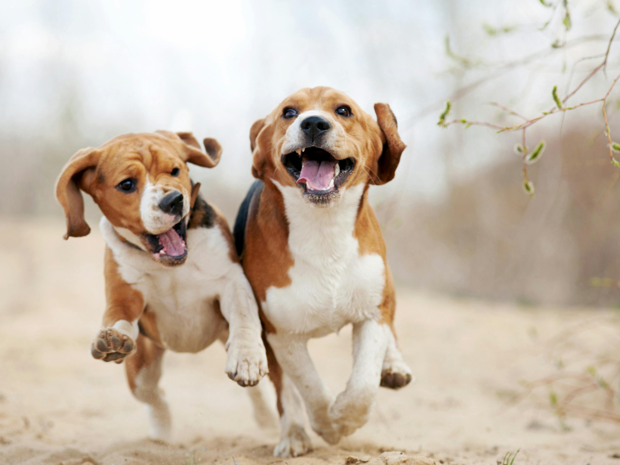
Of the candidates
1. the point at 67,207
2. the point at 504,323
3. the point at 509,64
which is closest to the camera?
the point at 67,207

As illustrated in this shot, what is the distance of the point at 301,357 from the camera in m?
3.28

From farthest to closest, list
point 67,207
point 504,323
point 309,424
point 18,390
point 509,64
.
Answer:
point 504,323, point 18,390, point 309,424, point 509,64, point 67,207

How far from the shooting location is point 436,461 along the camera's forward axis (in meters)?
2.98

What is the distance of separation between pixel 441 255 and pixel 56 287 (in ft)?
24.6

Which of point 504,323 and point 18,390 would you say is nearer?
point 18,390

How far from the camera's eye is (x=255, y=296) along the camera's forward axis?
332 centimetres

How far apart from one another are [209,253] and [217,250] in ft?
0.18

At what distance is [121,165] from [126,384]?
4.48 metres

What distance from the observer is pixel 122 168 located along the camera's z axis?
9.92ft

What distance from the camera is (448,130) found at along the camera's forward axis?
12648 millimetres

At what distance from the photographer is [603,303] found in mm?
9747

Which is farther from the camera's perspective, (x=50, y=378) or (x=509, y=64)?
(x=50, y=378)

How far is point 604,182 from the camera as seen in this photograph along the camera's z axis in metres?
10.1

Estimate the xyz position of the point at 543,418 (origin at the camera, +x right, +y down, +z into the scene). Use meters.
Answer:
(2.14, 1.70, 5.51)

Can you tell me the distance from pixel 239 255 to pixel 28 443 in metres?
1.80

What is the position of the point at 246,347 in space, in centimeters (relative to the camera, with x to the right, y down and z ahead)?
(-30, 55, 292)

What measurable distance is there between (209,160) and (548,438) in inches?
131

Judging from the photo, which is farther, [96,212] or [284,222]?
[96,212]

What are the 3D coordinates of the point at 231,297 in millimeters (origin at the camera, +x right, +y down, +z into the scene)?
(-422, 352, 3260)

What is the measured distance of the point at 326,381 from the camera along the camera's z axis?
6.50 m

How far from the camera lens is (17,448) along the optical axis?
3.59m

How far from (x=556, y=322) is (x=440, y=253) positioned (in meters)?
4.42
